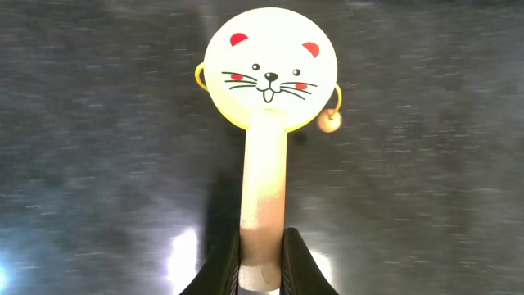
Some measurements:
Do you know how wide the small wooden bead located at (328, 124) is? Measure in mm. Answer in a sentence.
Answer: I'd put it at 15mm.
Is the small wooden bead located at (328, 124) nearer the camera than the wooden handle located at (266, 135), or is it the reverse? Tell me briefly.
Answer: the wooden handle
